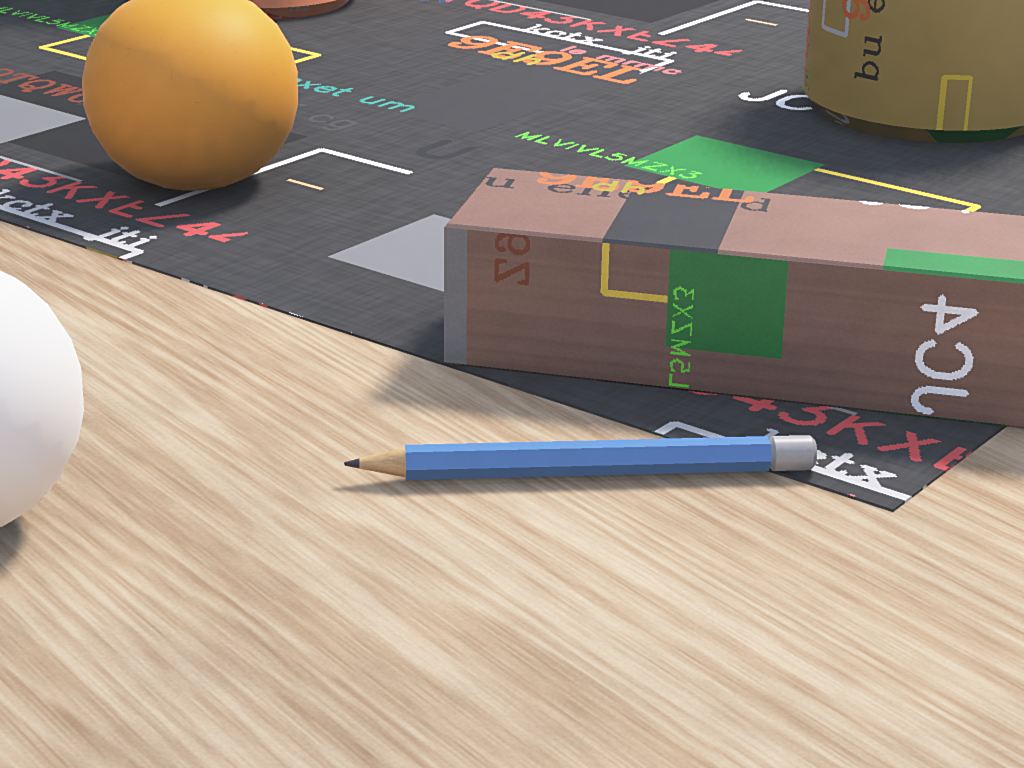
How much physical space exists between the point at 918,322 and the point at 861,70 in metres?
0.222

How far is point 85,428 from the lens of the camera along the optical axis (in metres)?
0.469

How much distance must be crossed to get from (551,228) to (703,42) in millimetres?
324

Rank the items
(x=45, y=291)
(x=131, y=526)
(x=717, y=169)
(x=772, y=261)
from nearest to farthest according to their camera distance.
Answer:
(x=131, y=526), (x=772, y=261), (x=45, y=291), (x=717, y=169)

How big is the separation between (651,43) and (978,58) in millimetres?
162

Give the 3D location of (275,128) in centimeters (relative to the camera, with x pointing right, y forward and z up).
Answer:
(-6.9, 60.4, 7.5)

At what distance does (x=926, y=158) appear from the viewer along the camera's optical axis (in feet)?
2.168

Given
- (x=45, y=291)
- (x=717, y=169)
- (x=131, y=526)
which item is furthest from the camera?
(x=717, y=169)

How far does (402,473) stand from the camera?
17.43 inches

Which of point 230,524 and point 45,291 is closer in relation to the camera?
point 230,524

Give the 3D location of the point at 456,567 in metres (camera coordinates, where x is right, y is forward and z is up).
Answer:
(-0.011, 0.412, -0.037)

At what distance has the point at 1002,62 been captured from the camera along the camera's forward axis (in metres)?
0.662

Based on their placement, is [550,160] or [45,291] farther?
[550,160]

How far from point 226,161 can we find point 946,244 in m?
0.220

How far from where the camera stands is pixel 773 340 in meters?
0.480

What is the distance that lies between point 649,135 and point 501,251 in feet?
0.668

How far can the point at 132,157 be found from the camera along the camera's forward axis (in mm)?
599

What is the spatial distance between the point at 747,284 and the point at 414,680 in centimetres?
14.7

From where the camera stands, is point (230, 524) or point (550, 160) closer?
point (230, 524)

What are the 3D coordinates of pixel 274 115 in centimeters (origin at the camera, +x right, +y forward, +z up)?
(-6.9, 60.1, 7.8)

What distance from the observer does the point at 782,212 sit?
0.500m

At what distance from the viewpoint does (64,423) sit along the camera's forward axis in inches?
15.98

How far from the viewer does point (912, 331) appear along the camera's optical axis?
471mm
